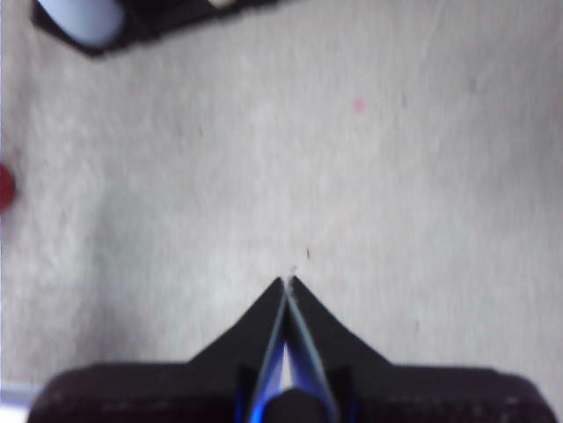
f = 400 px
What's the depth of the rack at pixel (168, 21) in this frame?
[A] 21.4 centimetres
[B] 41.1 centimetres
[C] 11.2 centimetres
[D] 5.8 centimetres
B

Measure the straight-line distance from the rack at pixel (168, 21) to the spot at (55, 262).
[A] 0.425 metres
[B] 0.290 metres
B

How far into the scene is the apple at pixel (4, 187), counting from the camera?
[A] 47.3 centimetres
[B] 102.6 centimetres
A

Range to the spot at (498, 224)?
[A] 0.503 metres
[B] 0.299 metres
B

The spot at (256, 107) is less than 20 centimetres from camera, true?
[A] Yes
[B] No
B

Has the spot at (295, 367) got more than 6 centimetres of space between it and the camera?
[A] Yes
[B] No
A

